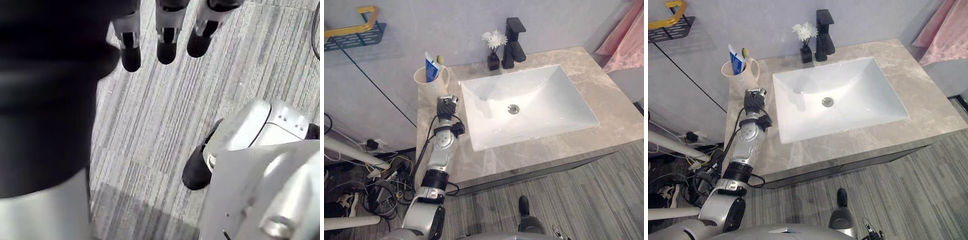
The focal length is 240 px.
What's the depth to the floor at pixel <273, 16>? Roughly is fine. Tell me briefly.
Roughly 563 mm from the viewpoint.
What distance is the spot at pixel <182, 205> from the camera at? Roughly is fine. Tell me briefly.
611 mm.
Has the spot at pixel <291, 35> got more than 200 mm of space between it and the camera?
Yes
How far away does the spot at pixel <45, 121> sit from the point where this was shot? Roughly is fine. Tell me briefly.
Around 50 mm.
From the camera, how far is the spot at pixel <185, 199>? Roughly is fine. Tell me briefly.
I'd estimate 610 mm.
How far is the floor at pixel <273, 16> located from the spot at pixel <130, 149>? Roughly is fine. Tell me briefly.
My estimate is 478 mm.
